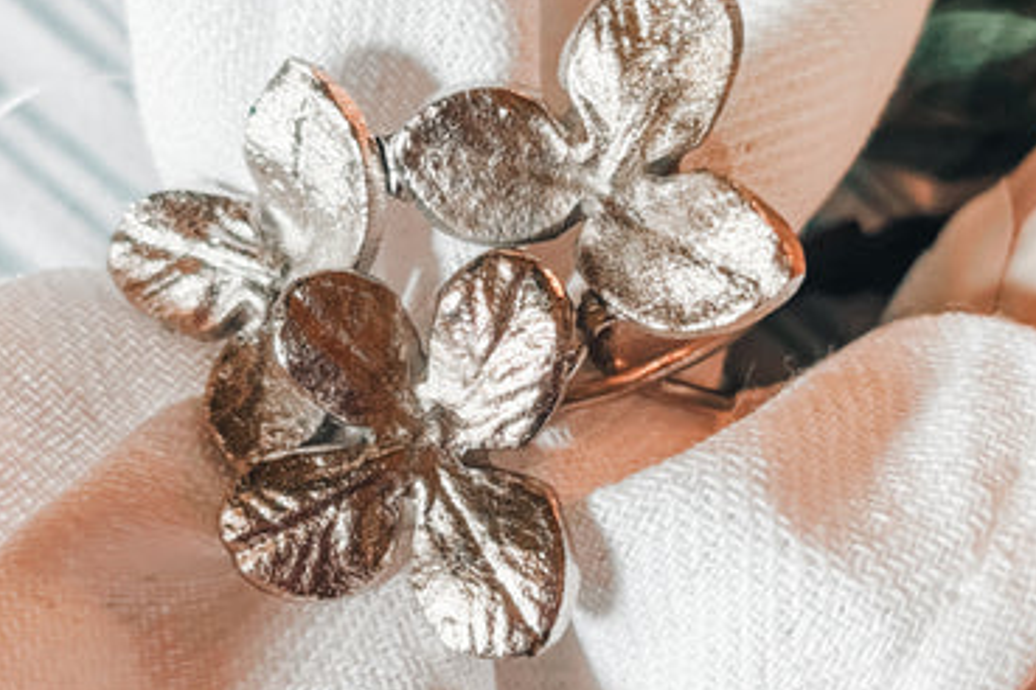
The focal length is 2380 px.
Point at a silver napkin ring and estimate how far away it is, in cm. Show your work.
Position in the image: (498, 326)
Endpoints: (223, 534), (739, 35)
Size in the image = sqrt((739 - 223)^2 + (534 - 35)^2) = 718 px
Actual size: about 6.1 cm
Distance from the camera = focal length * actual size / size in the image = 2380 * 6.1 / 718 = 20.2 cm
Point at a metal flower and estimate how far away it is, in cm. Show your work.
Position in the image: (613, 164)
Endpoints: (461, 91), (798, 253)
Size in the image = sqrt((798 - 461)^2 + (253 - 91)^2) = 374 px
Actual size: about 3.2 cm
Distance from the camera = focal length * actual size / size in the image = 2380 * 3.2 / 374 = 20.4 cm
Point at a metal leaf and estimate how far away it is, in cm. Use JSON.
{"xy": [652, 65], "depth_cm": 20.0}
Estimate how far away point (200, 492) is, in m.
0.21
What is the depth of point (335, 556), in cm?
19.7
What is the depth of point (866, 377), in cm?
21.0
